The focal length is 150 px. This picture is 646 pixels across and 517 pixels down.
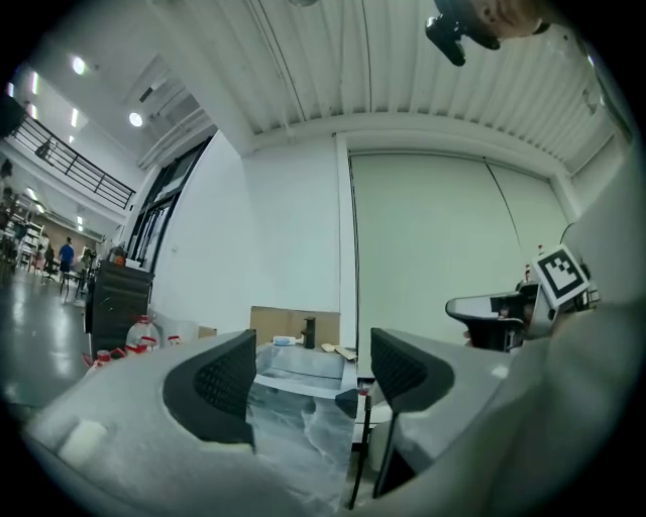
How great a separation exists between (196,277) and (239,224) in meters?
0.667

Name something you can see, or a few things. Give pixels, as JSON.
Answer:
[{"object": "foil-wrapped tank", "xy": [302, 390]}]

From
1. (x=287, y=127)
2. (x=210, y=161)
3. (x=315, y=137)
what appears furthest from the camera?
(x=210, y=161)

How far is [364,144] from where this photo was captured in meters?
1.371

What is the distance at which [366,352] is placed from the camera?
0.968 m

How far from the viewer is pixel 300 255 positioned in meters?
1.057

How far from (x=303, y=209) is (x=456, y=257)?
1.310 meters

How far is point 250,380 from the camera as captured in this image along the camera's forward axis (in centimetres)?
7.4

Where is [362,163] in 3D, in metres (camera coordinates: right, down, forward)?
(0.431, -0.993, 1.414)

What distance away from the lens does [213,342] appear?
0.060 m

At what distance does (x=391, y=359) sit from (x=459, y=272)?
1399 millimetres

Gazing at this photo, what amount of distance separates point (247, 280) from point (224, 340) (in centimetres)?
114.5

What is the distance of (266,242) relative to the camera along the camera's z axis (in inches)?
45.02

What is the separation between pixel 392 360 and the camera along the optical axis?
0.063m

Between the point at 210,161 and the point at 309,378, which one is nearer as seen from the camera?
the point at 309,378

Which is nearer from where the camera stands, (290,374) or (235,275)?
(290,374)

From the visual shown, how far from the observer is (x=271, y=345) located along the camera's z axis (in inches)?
29.41

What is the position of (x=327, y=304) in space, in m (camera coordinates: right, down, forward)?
(0.037, 0.290, 0.925)
